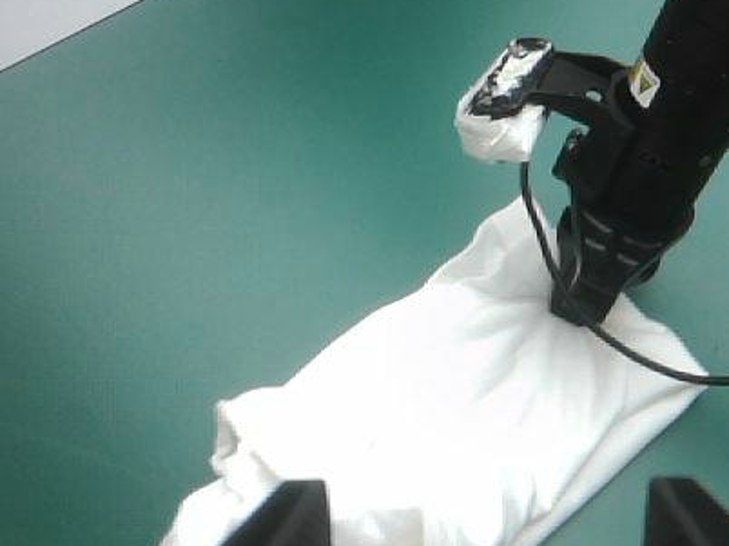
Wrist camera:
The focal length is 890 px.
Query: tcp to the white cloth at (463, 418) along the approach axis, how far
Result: Approx. 32.6 centimeters.
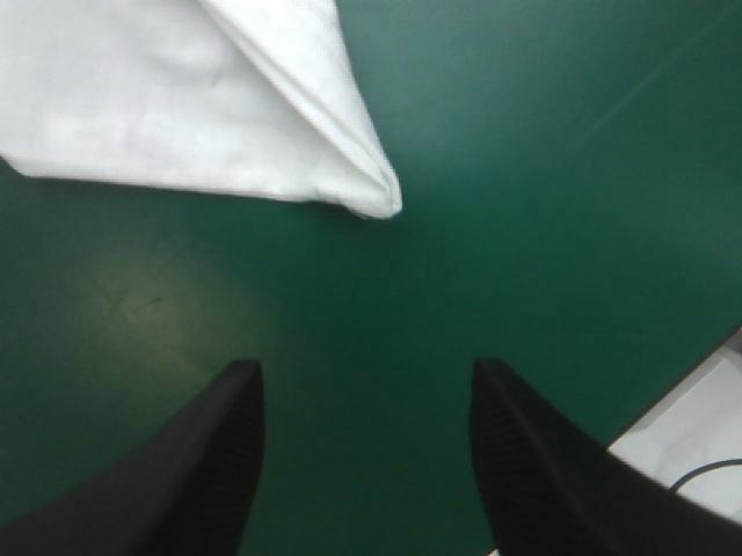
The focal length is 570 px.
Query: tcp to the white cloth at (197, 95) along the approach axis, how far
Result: Approx. 6.9 centimeters.
